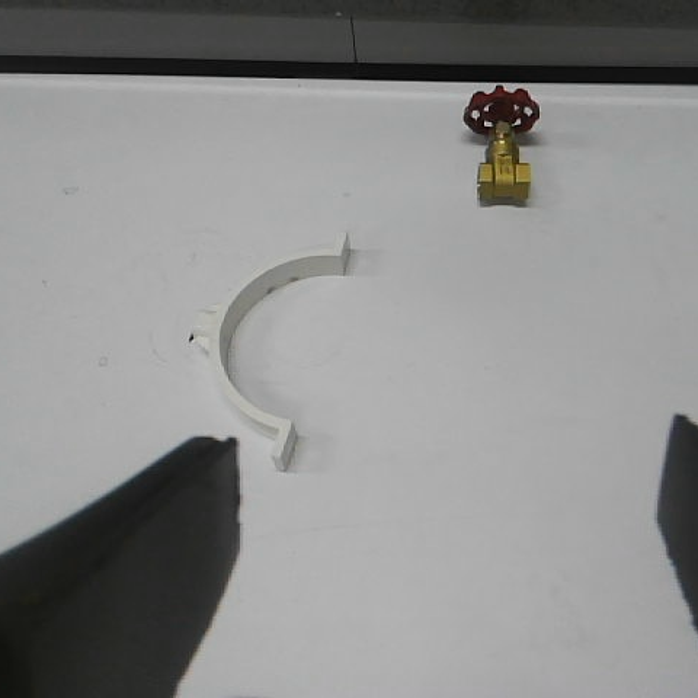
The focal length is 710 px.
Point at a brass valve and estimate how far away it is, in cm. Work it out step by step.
Position in the image: (499, 115)
Opposite edges: (501, 86), (501, 199)
Span in pixels = 199 - 86 = 113 px
Actual span ≈ 7.5 cm
Depth = focal length * actual span / span in pixels = 710 * 7.5 / 113 = 47.1 cm
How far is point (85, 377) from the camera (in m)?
0.409
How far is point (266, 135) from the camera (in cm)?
51.4
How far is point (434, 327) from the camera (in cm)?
43.0
